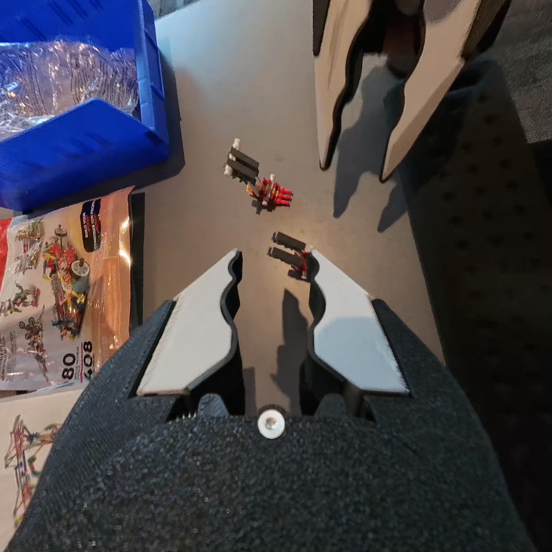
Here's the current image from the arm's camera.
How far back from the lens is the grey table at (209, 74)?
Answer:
Close to 30.5 centimetres.
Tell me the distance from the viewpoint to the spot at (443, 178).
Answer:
Around 20.4 centimetres.
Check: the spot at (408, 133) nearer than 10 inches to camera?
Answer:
yes
